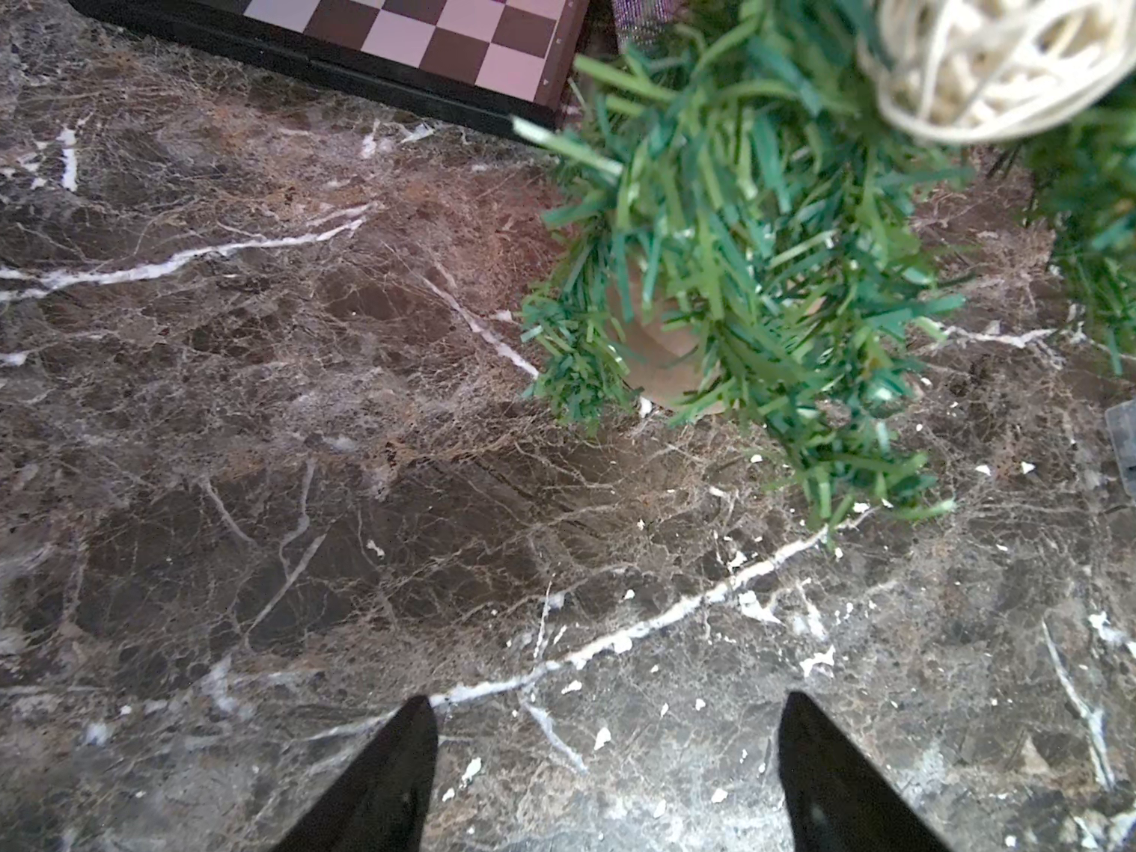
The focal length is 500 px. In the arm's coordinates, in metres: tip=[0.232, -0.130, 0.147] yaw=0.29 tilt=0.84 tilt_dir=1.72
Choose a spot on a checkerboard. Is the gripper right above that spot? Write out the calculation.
Checkerboard: at (500, 45)
Going straight down, the gripper lands at: (556, 673)
Offset right in the image ≈ -0.045 m
Offset up in the image ≈ 0.313 m
Image right, in the arm's axes = (cos(yaw), sin(yaw)) = (cos(0.29), sin(0.29)) = (0.958, 0.286)
Image up, in the arm's axes = (-sin(yaw), cos(yaw)) = (-0.286, 0.958)
Move = offset right × image right + offset up × image up = -0.045 × (0.958, 0.286) + 0.313 × (-0.286, 0.958) = (-0.133, 0.287) m
Target = tip + move = (0.232, -0.130) + (-0.133, 0.287) = (0.099, 0.157) m
Length of the move = √((-0.133)² + 0.287²) = 0.316 m
Lined up (within 0.02 m)? 0.316 ≥ 0.02, so no
